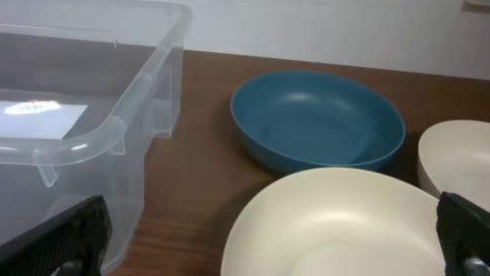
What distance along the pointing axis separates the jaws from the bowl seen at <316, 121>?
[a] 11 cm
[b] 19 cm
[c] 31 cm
c
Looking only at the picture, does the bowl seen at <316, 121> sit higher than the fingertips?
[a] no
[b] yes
b
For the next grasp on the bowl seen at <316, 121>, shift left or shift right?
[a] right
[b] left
a
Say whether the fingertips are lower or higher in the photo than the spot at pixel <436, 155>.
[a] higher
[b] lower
b
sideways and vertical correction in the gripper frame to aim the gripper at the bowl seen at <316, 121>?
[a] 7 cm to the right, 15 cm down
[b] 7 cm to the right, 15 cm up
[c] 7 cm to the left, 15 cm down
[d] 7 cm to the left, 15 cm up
a
